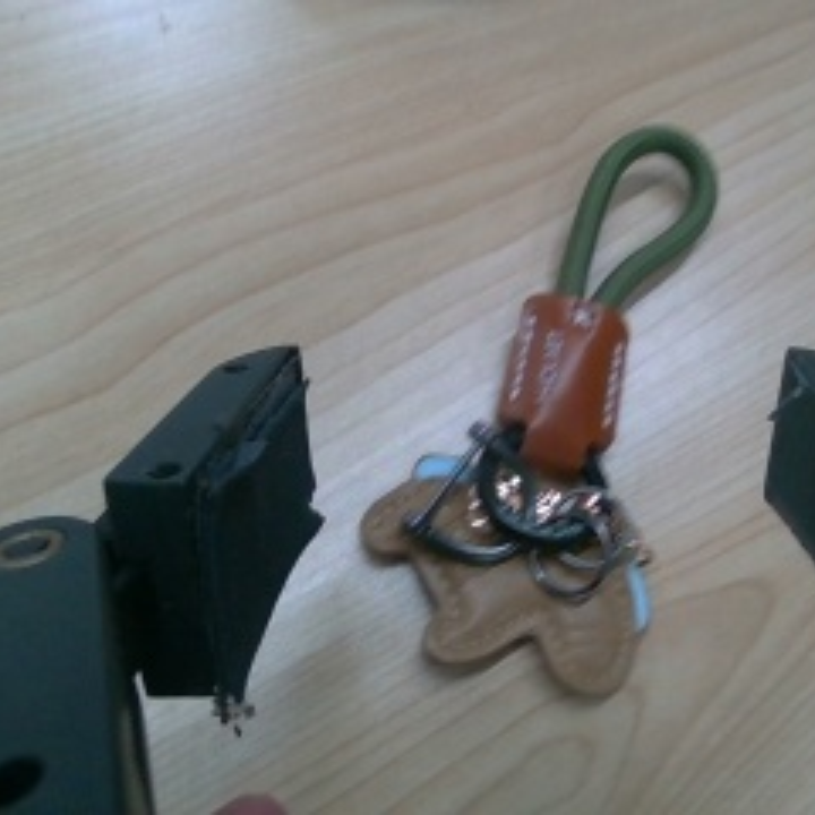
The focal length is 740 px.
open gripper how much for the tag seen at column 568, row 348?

A gripper closing on the tag seen at column 568, row 348 needs an opening of about 24 millimeters.

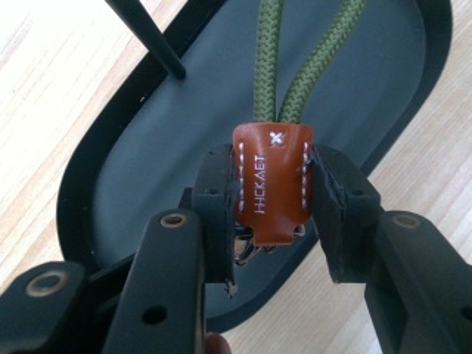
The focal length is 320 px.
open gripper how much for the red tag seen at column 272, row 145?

A gripper closing on the red tag seen at column 272, row 145 needs an opening of about 21 millimeters.

